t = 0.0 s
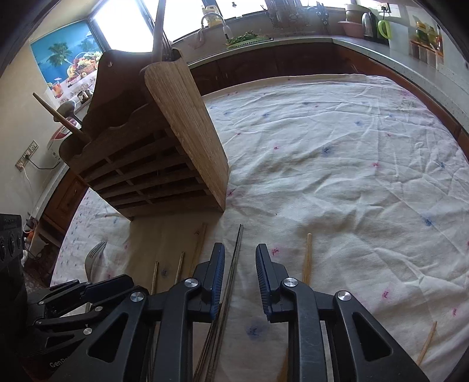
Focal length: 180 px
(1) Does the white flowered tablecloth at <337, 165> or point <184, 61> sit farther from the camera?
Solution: The white flowered tablecloth at <337, 165>
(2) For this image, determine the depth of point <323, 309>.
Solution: 65 millimeters
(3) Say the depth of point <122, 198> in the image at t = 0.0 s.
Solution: 170 millimeters
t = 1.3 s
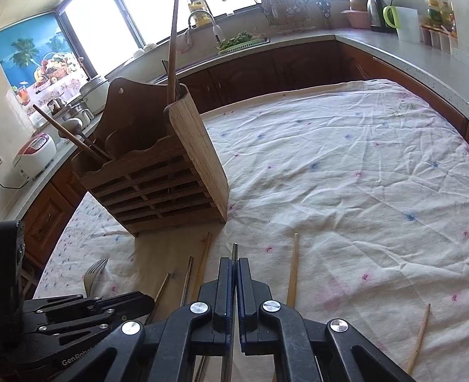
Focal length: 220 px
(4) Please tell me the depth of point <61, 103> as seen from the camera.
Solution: 1322 millimeters
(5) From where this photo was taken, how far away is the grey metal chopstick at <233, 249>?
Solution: 210 millimeters
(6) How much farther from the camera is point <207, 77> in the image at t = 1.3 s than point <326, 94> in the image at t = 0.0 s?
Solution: 865 millimeters
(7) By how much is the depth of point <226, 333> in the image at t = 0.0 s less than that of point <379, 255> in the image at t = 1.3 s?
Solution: 48 millimeters
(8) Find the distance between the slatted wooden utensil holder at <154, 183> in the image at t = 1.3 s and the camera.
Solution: 213 millimeters
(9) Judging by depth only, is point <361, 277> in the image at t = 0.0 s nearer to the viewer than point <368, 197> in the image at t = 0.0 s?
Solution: Yes
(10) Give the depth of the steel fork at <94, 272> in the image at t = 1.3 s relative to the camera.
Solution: 239 millimeters
